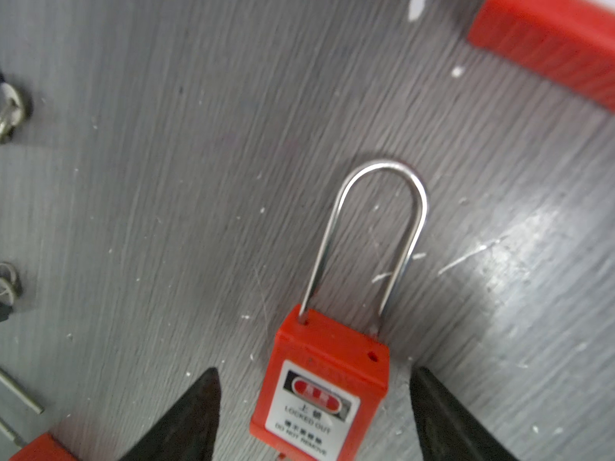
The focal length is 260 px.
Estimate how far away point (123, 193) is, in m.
0.117
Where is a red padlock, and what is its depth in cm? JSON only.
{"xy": [325, 383], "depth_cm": 8.5}
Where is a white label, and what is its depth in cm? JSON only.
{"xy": [313, 410], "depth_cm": 8.8}
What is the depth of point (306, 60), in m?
0.084
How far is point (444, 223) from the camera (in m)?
0.083
